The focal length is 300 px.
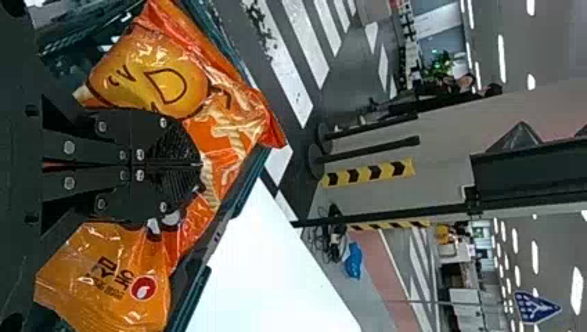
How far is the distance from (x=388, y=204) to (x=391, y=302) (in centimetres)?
230.1

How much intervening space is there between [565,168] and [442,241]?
9376mm

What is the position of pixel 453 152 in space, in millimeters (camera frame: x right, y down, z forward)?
(1224, -91, 2289)

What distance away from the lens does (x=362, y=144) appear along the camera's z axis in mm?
2952

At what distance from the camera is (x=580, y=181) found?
1.330 metres

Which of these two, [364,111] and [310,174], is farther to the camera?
[364,111]

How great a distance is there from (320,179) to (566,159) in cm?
167.5

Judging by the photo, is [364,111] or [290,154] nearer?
[290,154]

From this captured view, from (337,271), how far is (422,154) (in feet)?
4.220

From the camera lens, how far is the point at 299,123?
256.8 cm

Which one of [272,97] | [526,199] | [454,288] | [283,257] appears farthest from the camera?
[454,288]

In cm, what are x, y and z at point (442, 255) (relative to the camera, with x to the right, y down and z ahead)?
(482.2, 294.6, 968.1)

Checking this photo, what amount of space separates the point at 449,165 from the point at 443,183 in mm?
181

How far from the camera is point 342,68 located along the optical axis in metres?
4.056

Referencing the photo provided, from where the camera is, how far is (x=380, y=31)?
783.1 cm

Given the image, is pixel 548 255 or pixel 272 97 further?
pixel 548 255

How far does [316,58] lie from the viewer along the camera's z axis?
3209 mm

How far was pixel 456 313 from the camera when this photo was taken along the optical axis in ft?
30.496

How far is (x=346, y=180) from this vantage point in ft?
8.615

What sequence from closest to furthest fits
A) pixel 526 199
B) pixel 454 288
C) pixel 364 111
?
1. pixel 526 199
2. pixel 364 111
3. pixel 454 288

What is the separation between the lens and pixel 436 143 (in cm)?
246.1

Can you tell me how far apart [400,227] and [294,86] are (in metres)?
1.654

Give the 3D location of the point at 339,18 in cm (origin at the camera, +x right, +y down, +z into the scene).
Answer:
(68.2, -215.8, 440.8)
